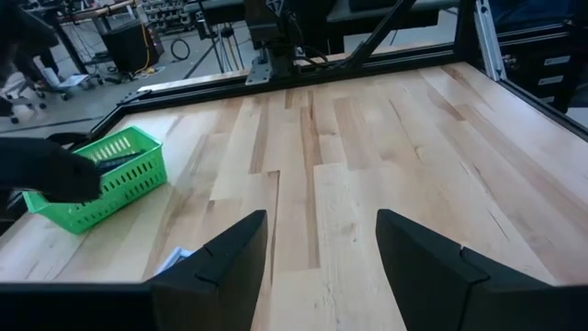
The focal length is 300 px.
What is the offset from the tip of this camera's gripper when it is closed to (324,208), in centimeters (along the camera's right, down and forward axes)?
(2.0, 2.4, 20.8)

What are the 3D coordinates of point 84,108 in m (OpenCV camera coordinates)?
(-2.410, -0.681, 3.339)

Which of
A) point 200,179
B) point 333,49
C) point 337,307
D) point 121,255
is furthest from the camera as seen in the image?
point 333,49

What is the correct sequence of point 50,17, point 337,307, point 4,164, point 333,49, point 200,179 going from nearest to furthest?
1. point 4,164
2. point 337,307
3. point 200,179
4. point 333,49
5. point 50,17

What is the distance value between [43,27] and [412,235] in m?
0.30

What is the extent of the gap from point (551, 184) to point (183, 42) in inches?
208.18

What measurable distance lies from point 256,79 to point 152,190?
32.6cm

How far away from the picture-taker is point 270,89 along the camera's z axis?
0.61 meters

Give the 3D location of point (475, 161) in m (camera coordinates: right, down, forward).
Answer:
(0.206, -0.008, 0.340)

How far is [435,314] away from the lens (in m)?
0.07

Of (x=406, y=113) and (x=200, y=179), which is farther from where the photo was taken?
(x=406, y=113)

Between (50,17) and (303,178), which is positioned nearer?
(303,178)

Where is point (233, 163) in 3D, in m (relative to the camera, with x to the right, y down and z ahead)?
(-0.088, -0.007, 0.418)

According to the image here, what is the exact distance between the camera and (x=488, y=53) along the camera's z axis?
0.51m

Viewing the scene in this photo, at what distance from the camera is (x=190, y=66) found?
384.9 centimetres

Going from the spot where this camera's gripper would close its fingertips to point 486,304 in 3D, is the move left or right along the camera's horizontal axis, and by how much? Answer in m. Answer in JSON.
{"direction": "right", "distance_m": 0.025}

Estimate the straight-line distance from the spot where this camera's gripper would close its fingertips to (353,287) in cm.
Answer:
15.6

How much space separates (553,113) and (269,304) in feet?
1.41

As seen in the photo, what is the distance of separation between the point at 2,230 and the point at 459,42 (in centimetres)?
77.6

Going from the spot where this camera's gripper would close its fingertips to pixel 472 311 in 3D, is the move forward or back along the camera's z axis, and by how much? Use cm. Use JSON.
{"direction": "back", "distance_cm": 5.2}

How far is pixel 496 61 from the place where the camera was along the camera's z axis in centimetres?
49.8

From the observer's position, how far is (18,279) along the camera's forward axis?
30.6 cm

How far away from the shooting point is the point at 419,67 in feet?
1.90

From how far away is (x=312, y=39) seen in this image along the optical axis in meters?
0.87

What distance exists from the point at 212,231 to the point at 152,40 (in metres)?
4.84

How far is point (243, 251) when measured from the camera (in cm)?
7.2

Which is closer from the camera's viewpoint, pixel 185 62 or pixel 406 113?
pixel 406 113
